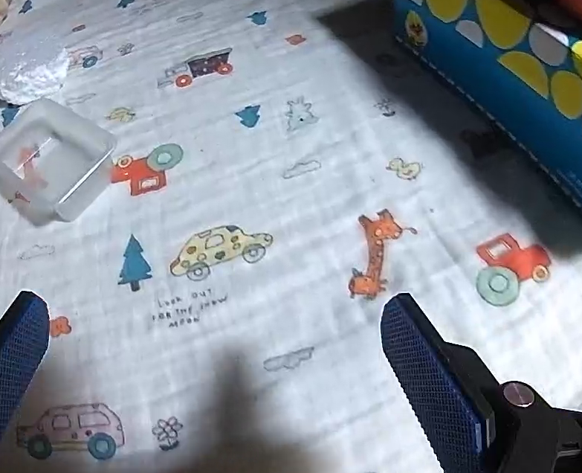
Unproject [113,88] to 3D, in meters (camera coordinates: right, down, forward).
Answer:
(-0.127, -0.105, 0.299)

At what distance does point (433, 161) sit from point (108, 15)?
311 millimetres

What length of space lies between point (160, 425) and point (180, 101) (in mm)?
204

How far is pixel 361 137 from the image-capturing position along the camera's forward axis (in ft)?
0.853

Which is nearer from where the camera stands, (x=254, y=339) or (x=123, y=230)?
(x=254, y=339)

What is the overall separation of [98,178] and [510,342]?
24.1 centimetres

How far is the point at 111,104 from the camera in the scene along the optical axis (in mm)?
292

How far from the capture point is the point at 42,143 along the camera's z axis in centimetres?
27.4

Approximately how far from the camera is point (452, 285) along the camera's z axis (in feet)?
0.675

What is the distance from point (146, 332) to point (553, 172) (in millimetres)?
227

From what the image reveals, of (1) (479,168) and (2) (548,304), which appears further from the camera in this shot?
(1) (479,168)

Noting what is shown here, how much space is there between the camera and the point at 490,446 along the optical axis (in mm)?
72

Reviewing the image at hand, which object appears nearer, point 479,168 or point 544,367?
point 544,367

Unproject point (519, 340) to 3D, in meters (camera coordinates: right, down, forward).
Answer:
(0.105, 0.050, 0.187)

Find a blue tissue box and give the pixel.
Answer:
(561,80)

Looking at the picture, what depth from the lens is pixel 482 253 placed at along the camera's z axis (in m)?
0.213

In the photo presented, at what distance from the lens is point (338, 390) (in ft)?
0.611

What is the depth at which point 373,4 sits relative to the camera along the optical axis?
1.094 feet
